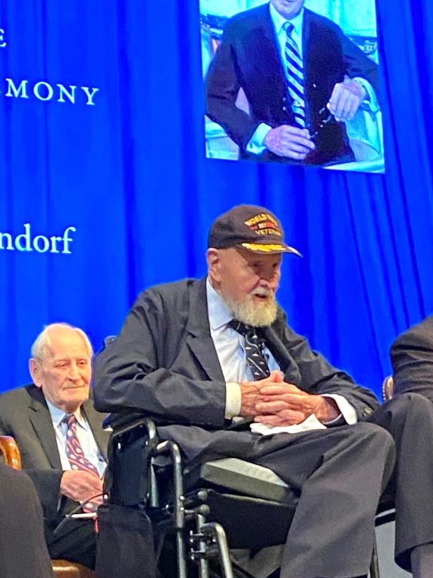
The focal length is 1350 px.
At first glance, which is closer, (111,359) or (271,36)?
(111,359)

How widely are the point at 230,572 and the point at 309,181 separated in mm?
2488

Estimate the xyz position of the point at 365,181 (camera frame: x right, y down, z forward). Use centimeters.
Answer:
(52, -38, 477)

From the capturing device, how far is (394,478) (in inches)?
104

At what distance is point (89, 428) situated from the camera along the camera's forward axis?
369 cm

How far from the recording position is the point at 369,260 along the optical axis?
4734 millimetres

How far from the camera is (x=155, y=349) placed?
9.49 ft

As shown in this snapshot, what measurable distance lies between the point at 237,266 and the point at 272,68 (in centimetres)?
186

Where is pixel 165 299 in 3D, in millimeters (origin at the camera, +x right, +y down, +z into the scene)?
(-111, 23, 2956)

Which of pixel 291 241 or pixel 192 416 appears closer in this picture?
pixel 192 416

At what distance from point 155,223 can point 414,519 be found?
6.59 feet

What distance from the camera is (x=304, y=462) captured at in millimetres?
2608

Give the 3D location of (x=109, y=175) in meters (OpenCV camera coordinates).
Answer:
(-0.34, -0.36, 4.34)

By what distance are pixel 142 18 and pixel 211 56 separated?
0.27 metres

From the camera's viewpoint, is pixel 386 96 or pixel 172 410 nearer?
pixel 172 410

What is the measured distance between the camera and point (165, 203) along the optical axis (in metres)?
4.42

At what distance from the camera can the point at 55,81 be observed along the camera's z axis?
4301mm

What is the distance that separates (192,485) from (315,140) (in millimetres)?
2384

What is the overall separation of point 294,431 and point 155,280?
1618 mm

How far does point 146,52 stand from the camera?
176 inches

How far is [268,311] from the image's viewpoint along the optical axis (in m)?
2.98
